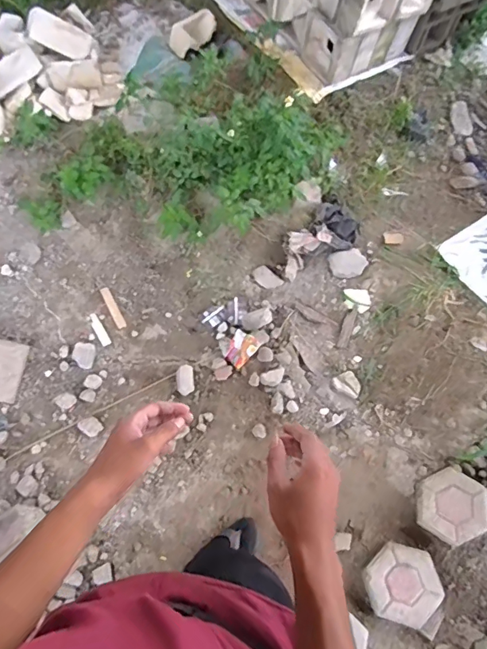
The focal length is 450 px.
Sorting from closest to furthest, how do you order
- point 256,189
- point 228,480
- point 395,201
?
point 228,480 → point 256,189 → point 395,201

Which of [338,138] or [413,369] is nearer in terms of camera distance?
[413,369]

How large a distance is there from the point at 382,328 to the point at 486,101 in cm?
123.4

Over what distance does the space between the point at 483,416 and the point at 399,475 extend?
33.0 cm

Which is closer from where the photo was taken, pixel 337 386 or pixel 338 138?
pixel 337 386

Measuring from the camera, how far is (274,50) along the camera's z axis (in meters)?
1.937

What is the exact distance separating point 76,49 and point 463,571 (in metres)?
2.176

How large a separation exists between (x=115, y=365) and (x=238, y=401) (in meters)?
0.445

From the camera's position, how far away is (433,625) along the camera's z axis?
1.212m

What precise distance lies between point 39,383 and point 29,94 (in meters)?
1.066

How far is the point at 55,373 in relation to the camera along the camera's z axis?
1515 mm

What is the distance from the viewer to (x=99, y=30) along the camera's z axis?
1994mm

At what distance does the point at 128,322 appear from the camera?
1619 mm

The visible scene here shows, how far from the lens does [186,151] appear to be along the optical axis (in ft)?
5.173

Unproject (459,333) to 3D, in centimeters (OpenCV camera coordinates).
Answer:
(74.2, 3.4, 153.7)

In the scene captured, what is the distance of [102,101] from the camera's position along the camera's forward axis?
1.768 m

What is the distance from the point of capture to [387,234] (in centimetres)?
168.3

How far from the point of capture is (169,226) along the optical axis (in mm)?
1624

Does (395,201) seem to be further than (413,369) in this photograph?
Yes

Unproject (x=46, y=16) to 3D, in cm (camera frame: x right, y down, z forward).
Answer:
(-69.4, -108.2, 163.4)

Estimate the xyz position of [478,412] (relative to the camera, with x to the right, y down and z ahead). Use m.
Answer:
(0.757, 0.288, 1.425)

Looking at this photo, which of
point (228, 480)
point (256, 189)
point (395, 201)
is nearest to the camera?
point (228, 480)

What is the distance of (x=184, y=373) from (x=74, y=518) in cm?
110.3
